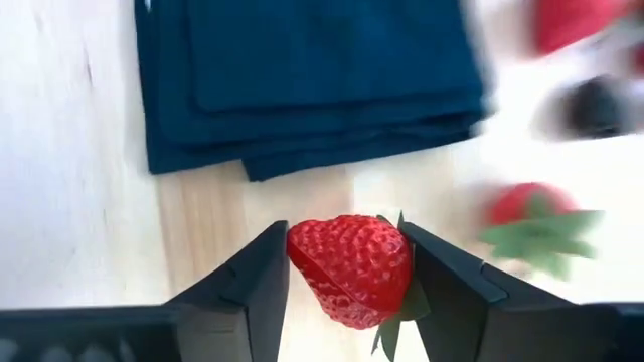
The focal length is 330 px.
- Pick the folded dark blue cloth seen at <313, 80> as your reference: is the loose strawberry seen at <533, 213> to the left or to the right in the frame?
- Right.
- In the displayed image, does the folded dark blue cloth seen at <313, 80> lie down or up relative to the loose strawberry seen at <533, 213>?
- Up.
